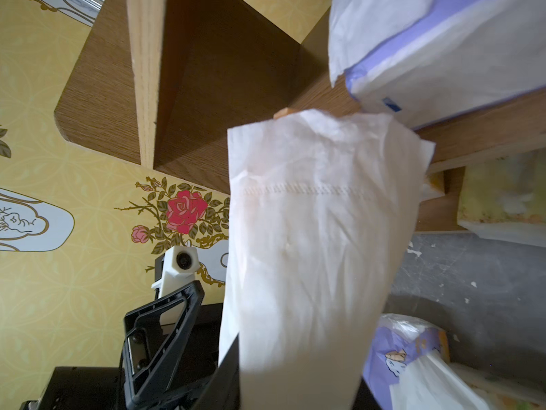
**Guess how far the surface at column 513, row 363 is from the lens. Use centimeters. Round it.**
Approximately 19 cm.

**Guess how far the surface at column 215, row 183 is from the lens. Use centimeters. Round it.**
Approximately 29 cm.

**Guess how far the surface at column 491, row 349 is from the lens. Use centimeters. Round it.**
Approximately 21 cm.

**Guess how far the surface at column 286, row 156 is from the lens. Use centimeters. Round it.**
Approximately 7 cm.

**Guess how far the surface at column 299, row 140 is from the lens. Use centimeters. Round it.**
Approximately 7 cm.

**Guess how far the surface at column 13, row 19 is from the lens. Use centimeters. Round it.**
Approximately 57 cm.

